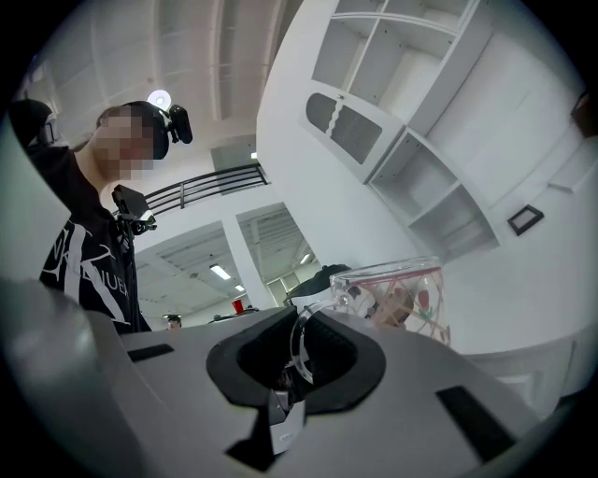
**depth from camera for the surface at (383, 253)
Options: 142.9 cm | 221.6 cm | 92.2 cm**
92.2 cm

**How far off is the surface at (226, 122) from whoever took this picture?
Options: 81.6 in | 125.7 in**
125.7 in

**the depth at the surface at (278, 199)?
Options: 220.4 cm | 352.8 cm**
220.4 cm

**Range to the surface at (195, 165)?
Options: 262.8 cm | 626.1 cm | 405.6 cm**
262.8 cm

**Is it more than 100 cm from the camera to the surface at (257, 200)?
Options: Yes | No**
Yes

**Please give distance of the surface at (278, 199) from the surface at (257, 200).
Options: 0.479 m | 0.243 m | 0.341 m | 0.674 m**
0.341 m

